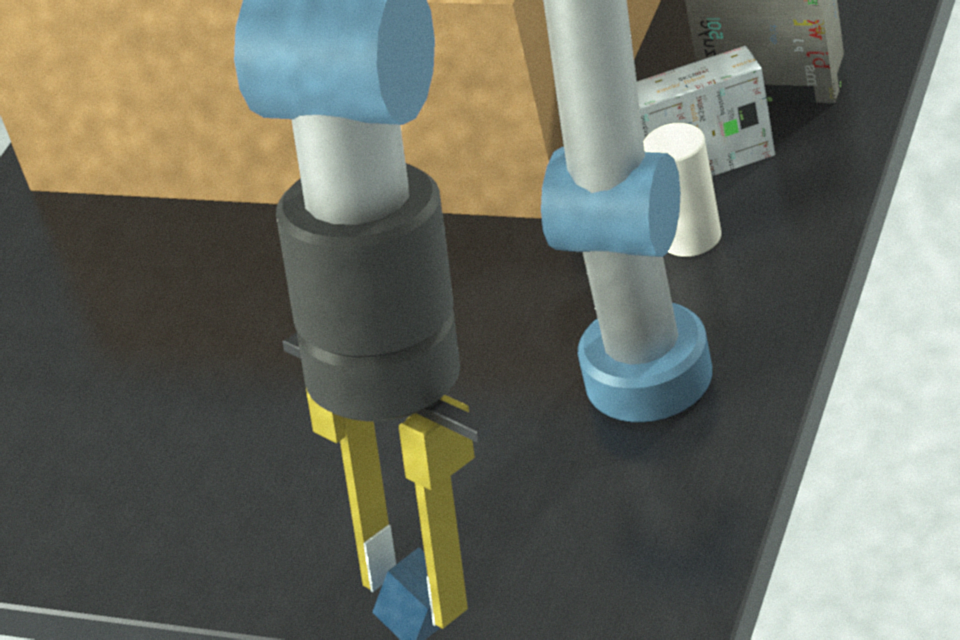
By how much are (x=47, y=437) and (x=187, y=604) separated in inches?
7.55

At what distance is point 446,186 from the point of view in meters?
1.624

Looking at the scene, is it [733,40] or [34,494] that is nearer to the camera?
[34,494]

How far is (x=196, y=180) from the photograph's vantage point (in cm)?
169.5

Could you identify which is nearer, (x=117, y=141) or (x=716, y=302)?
(x=716, y=302)

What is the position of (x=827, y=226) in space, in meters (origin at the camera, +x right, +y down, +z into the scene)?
(0.218, -0.059, 1.553)

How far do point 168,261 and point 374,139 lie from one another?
67.5 cm

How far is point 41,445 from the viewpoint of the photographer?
1546 mm

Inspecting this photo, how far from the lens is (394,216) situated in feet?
3.374

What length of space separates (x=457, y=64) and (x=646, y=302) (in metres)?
0.231

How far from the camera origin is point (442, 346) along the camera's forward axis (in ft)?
3.497

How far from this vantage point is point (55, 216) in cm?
172.6

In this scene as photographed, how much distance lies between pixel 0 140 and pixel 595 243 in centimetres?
207.9

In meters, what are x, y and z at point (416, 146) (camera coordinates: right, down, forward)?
(-0.041, -0.113, 1.608)

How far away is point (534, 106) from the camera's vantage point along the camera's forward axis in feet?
5.093

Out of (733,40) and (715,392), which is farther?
(733,40)

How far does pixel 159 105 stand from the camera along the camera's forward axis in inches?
65.25
